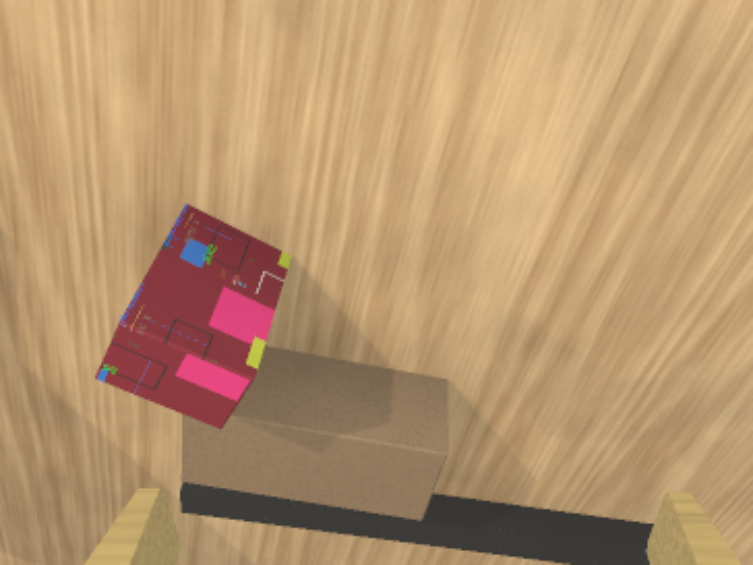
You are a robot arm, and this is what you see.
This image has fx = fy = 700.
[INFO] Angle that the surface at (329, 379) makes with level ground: 90 deg
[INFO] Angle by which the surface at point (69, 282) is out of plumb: 90 deg
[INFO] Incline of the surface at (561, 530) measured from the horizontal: 89 deg
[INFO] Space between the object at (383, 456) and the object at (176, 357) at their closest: 22 mm
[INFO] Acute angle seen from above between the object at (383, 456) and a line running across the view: 11 deg
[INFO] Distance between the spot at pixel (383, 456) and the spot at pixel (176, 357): 98 mm
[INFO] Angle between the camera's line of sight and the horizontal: 53 deg
